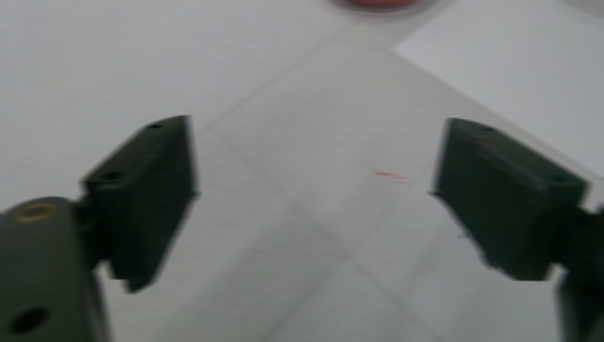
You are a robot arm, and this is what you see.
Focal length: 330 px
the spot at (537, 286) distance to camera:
0.12m.
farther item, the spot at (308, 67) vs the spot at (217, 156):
The spot at (308, 67).
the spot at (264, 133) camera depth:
0.16m.
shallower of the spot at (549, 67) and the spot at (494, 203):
The spot at (494, 203).
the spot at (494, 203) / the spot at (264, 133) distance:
0.11m.
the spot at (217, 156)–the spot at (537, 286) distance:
0.14m.
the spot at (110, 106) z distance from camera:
0.18m.
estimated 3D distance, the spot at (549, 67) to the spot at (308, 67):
0.13m.
